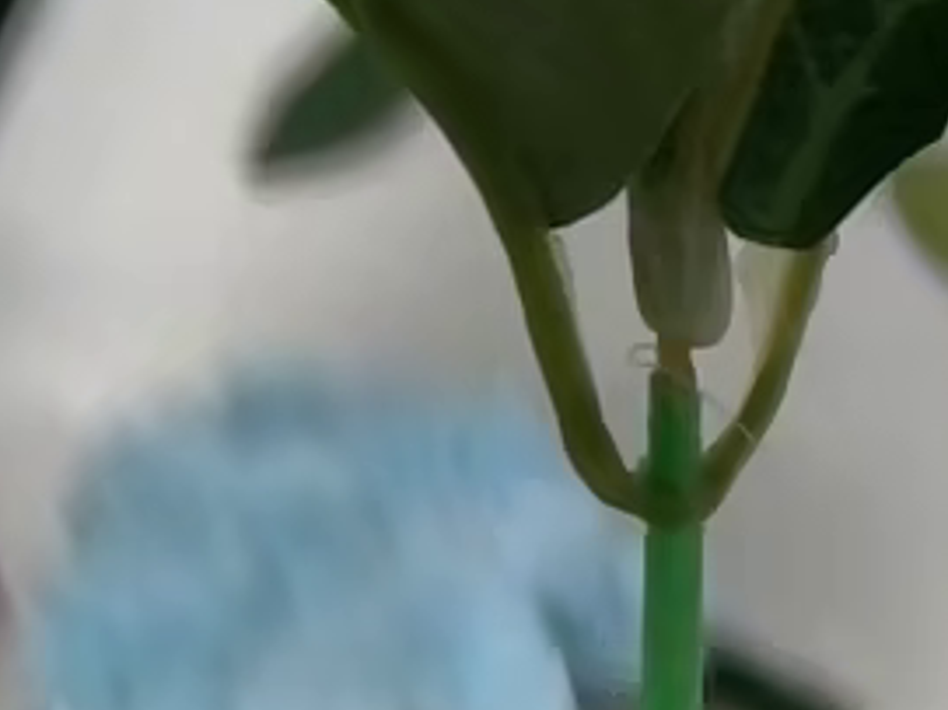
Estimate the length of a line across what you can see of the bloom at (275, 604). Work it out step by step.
True span ≈ 12.3 cm
Edges: (37, 660), (616, 524)
Span in pixels = √((616 − 37)² + (660 − 524)²) = 595 px
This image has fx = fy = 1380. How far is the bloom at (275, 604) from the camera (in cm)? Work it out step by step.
Depth = focal length × true span / span in pixels = 1380 × 12.3 / 595 = 28.5 cm
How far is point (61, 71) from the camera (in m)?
0.519
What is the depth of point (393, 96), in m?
0.476
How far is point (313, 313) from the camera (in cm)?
44.4
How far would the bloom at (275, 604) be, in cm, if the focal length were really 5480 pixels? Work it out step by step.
Depth = focal length × true span / span in pixels = 5480 × 12.3 / 595 = 113.3 cm
